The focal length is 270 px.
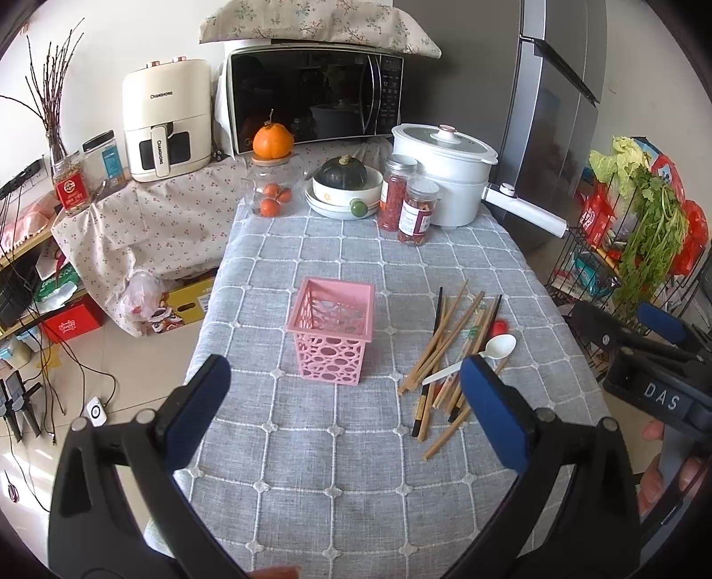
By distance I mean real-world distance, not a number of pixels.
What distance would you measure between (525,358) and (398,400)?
209mm

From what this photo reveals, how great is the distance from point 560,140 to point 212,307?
1068 mm

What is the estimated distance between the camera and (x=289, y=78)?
48.0 centimetres

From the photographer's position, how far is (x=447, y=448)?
0.244 m

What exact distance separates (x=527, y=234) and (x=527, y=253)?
0.585 feet

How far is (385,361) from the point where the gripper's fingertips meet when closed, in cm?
21.9

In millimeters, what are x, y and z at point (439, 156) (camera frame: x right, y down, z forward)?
(175, -227, 446)

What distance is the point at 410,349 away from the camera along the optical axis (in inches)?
13.60

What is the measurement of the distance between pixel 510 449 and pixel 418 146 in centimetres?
50.3

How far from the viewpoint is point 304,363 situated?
0.936 ft

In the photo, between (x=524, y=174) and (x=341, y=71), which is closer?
(x=341, y=71)

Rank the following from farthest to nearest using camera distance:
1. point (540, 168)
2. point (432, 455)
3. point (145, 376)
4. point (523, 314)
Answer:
point (540, 168) → point (145, 376) → point (523, 314) → point (432, 455)

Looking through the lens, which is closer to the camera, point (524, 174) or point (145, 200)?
point (145, 200)

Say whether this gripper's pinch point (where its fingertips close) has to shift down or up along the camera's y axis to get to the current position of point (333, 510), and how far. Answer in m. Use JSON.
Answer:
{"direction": "down", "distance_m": 0.187}

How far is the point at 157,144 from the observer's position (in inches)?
16.71

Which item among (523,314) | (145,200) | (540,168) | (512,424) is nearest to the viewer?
(512,424)

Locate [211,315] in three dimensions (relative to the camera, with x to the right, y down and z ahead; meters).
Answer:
(-0.197, 0.053, 0.371)

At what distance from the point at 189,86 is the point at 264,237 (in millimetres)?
415

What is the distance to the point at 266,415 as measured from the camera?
27.1 cm

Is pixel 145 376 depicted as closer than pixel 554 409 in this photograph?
No

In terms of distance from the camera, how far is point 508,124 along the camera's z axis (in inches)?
21.34

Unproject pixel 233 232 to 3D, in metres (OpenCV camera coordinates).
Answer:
(-0.235, -0.101, 0.545)

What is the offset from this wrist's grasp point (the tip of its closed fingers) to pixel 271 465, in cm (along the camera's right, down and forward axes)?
(-7.4, 15.5, 9.7)

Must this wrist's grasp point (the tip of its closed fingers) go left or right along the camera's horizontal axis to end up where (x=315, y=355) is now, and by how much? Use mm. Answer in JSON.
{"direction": "left", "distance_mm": 29}

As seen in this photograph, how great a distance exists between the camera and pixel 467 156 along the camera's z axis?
0.429m

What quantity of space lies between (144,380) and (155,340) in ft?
0.438

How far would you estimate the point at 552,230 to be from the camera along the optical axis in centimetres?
44.9
